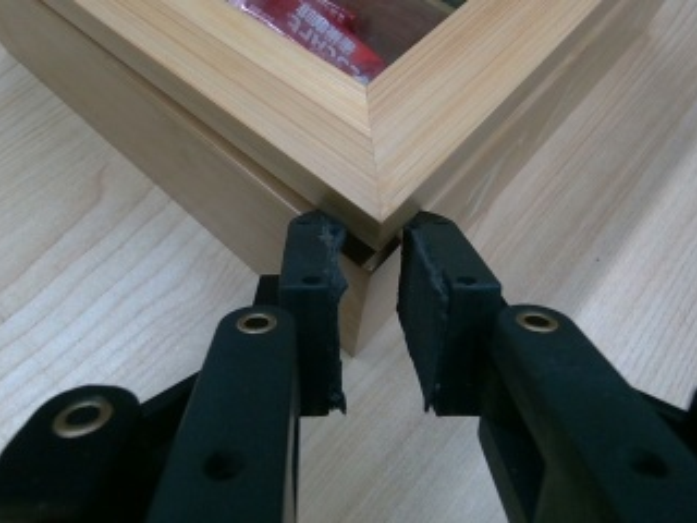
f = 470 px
depth of the surface at (508, 288): 7.2 in
more distant of the surface at (306, 375) / the surface at (678, 299): the surface at (678, 299)
range to the surface at (595, 81): 8.7 in
further back: the surface at (264, 360) or the surface at (532, 155): the surface at (532, 155)
the surface at (360, 356) distance from viewpoint: 6.7 in
